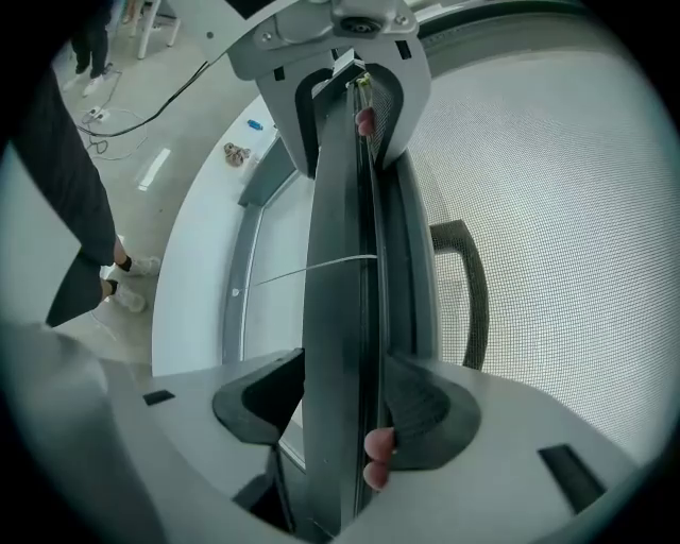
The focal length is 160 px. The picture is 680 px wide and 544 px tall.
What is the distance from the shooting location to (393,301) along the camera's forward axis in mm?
113

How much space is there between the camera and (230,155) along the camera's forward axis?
62.9 cm

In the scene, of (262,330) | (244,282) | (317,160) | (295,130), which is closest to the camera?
(295,130)

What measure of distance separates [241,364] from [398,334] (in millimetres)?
100

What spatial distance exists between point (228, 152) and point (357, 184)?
37.75 inches

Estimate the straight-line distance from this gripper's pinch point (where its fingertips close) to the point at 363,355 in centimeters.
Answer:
2.5

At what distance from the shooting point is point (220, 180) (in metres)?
0.618

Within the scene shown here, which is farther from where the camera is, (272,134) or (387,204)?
(272,134)

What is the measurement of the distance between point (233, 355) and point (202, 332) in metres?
0.163

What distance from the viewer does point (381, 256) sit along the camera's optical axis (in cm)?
12.0

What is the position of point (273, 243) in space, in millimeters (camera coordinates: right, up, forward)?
(-271, 114, 596)

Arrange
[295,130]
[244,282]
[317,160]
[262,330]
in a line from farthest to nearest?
[244,282], [262,330], [317,160], [295,130]

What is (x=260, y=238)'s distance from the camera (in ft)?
2.201

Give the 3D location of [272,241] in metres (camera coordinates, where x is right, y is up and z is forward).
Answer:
(-0.279, 0.125, 0.604)

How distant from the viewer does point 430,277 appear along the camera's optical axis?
0.334 ft

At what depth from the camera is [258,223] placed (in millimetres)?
705

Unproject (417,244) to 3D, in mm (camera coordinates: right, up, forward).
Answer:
(54, 20, 109)

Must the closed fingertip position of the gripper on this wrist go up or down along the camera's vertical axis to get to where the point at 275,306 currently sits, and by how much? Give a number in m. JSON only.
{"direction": "down", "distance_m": 0.061}

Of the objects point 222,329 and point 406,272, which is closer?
point 406,272

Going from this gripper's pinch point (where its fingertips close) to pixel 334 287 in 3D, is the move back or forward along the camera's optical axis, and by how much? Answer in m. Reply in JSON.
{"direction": "forward", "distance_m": 0.032}

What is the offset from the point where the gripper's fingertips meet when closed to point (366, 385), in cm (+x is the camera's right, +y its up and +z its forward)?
(2.5, -3.3, 0.1)

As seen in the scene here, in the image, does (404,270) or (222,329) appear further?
(222,329)

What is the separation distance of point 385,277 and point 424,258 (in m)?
0.032

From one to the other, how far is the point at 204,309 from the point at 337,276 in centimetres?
71.9

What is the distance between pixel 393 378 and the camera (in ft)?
0.288

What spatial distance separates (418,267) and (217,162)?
102.2 cm

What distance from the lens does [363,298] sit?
11.8 centimetres
